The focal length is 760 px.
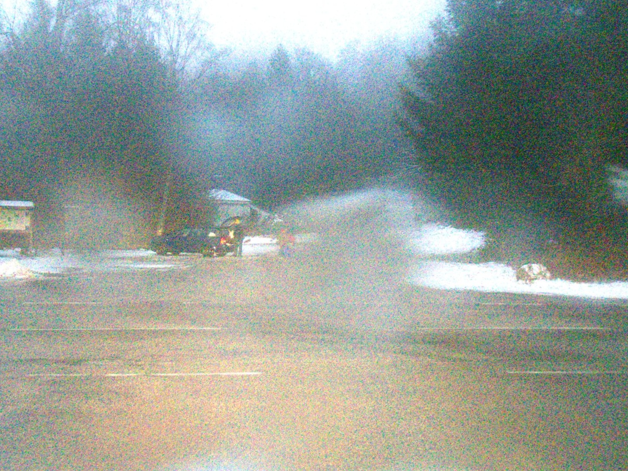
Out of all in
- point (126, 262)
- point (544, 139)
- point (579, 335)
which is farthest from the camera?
point (544, 139)

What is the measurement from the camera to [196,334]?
10206 millimetres

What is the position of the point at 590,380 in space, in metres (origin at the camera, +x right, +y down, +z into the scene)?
(2.77, 1.38, 7.77)

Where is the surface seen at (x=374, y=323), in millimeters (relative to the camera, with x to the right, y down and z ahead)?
(912, 1283, 11636)

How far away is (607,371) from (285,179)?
6067 centimetres

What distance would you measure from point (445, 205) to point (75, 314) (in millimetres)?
27684

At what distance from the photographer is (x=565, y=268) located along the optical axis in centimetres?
2327

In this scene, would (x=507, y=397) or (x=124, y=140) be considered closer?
(x=507, y=397)

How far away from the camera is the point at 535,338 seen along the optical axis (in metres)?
10.6

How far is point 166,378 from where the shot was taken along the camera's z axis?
748 cm

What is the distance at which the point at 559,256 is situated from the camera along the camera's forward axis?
23576 millimetres

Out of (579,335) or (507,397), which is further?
(579,335)

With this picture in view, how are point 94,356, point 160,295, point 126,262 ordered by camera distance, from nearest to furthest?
point 94,356
point 160,295
point 126,262

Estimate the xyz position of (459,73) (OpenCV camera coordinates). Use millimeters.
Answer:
(7262, -7751, 38230)

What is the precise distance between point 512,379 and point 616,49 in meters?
27.9

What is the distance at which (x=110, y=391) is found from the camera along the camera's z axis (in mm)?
7011

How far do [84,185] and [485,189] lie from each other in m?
18.8

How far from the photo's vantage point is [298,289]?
18.3m

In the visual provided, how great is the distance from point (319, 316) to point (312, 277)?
33.3 ft

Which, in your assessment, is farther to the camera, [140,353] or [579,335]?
[579,335]

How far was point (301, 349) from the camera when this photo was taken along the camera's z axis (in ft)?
30.4

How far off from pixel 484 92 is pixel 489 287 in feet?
57.9

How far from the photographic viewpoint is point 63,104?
3292cm
